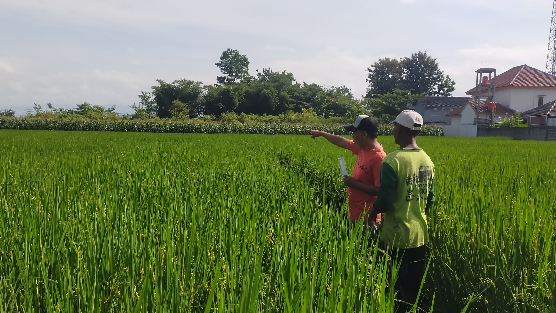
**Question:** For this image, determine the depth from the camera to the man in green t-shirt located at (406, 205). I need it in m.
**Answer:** 3.13

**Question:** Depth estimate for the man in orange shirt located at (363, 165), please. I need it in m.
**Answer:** 3.29

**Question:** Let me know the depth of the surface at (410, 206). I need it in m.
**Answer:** 3.14

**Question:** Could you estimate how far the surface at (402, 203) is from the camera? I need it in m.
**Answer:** 3.13

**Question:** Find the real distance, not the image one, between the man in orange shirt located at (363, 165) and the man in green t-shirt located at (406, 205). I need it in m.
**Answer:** 0.42

